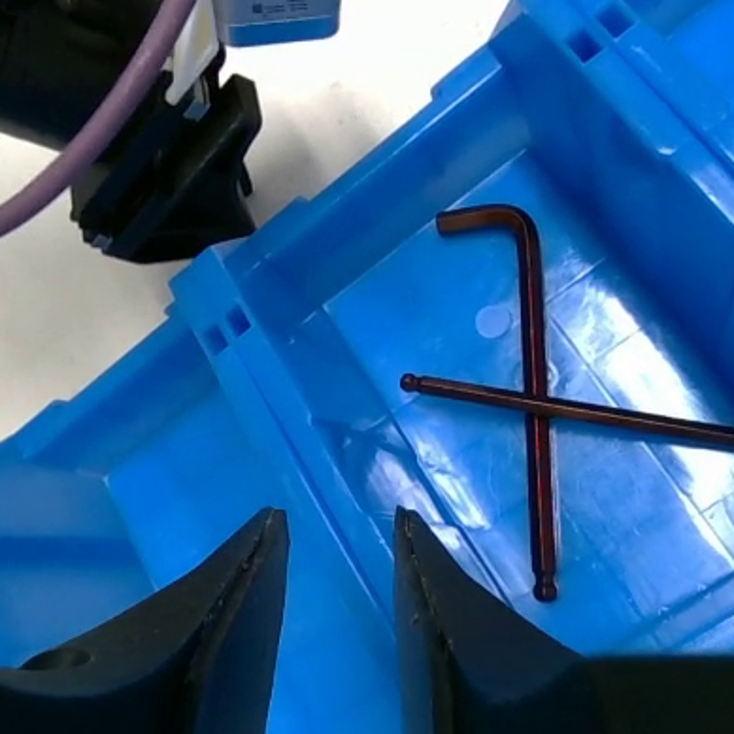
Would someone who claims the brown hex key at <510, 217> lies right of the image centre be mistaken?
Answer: no
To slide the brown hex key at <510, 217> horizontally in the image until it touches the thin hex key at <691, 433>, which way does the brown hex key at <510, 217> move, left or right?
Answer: right
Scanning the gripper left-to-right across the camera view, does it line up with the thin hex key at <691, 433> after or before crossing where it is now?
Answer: after
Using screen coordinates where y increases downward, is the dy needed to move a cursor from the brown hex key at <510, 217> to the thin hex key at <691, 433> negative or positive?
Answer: positive
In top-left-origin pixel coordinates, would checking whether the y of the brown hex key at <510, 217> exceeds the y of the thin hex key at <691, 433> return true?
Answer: no
